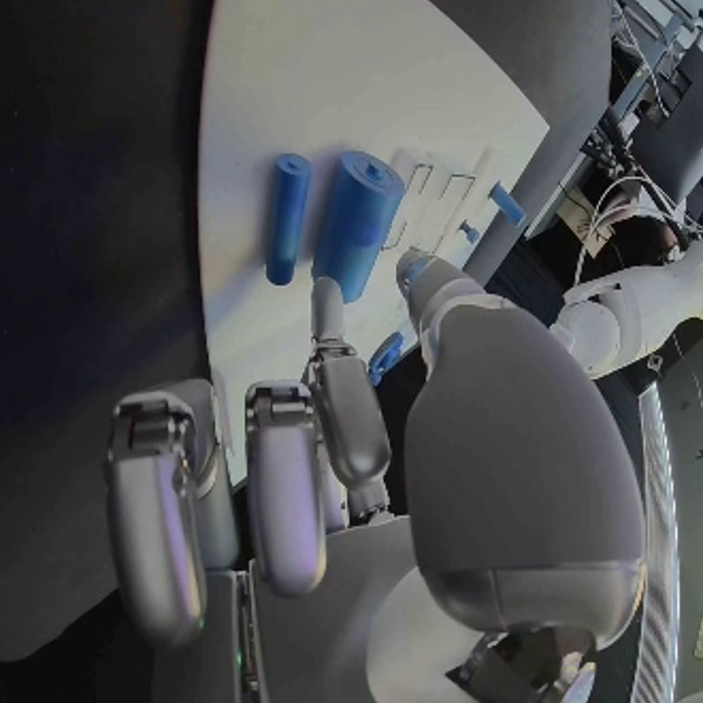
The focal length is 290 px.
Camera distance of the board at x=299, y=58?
82 mm.
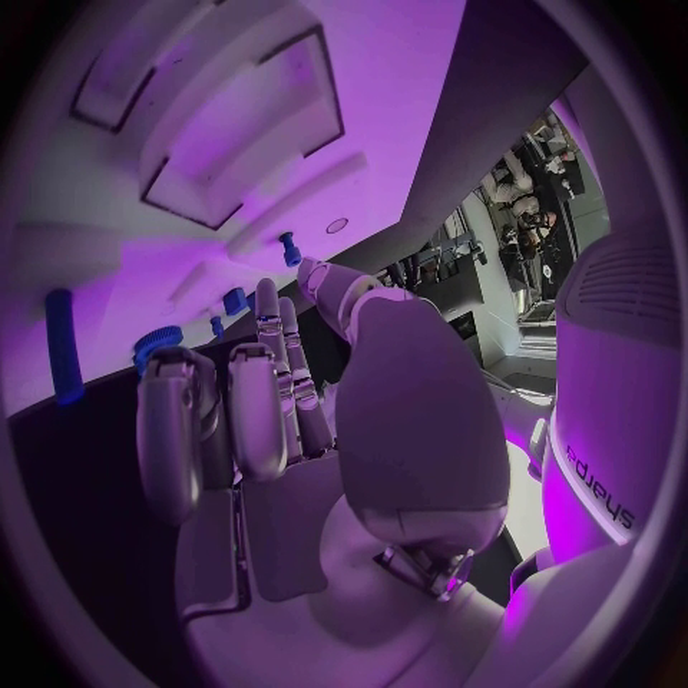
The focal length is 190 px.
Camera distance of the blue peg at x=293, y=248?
136 mm.
